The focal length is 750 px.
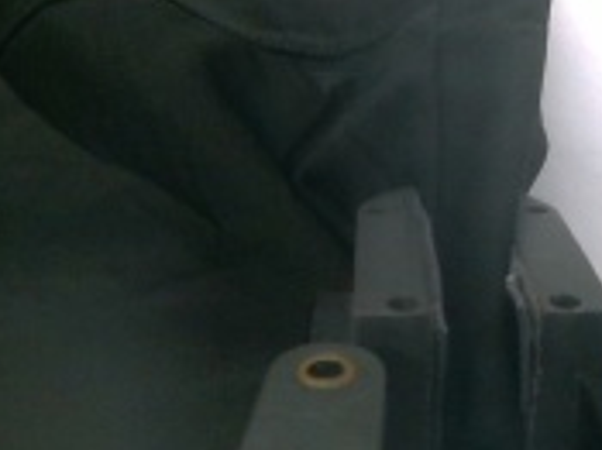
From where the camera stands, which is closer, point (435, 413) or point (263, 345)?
point (435, 413)

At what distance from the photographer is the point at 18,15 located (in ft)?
0.598

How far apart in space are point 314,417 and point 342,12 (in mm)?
106

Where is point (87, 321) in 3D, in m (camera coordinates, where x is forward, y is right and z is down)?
(0.152, -0.041, 0.019)

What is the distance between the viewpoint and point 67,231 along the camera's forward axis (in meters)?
0.165

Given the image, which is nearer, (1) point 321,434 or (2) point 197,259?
(1) point 321,434

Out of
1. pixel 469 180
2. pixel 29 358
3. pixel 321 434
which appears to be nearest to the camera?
pixel 321 434

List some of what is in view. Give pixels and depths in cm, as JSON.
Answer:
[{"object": "black cloth", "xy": [53, 225], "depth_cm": 16.7}]

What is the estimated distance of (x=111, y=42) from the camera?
167mm

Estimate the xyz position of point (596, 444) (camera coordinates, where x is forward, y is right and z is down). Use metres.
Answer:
(0.070, 0.029, 0.021)

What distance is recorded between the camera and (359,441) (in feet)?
0.205

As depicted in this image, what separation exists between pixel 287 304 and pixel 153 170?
0.045 meters

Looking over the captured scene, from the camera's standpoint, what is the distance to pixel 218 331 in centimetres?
14.3

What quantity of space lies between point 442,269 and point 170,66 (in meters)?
0.084

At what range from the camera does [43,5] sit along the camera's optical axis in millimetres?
176

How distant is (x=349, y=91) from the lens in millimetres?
141

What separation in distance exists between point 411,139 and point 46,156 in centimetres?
9.0

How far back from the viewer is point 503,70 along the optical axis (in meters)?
0.122
